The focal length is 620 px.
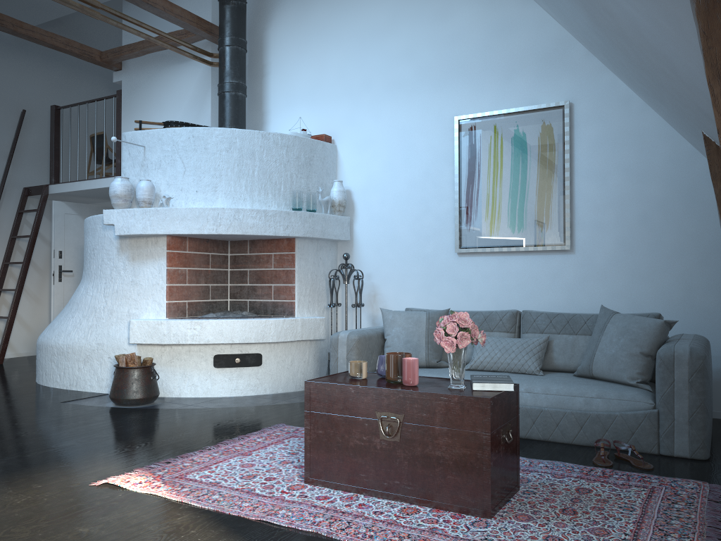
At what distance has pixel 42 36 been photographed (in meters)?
6.52

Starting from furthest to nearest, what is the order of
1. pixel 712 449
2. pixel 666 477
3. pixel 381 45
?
pixel 381 45 > pixel 712 449 > pixel 666 477

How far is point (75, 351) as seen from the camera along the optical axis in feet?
18.4

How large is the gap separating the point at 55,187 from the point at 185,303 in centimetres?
366

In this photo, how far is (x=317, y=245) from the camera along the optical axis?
5793 mm

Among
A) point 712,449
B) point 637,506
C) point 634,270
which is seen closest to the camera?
point 637,506

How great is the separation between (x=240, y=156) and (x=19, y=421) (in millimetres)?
2669

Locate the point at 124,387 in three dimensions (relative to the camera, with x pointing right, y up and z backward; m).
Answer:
(-1.84, -0.92, -4.88)

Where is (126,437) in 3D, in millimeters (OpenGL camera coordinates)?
(-1453, -1038, -3874)

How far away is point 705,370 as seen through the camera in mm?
3374

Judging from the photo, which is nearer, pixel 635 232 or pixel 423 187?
pixel 635 232

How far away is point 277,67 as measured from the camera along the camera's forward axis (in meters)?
6.46

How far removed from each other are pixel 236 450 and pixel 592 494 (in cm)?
191

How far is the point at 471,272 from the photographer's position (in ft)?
17.6

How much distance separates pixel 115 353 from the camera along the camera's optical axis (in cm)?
543

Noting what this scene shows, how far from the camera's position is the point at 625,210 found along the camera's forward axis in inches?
188

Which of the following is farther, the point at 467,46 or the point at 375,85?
the point at 375,85

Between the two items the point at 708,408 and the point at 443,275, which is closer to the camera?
the point at 708,408

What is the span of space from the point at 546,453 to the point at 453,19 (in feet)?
12.5

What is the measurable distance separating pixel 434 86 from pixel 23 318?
20.4ft

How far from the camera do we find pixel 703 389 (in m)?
3.37

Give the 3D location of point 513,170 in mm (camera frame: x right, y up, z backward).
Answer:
(1269, 831, -5173)

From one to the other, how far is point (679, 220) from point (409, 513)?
323 centimetres
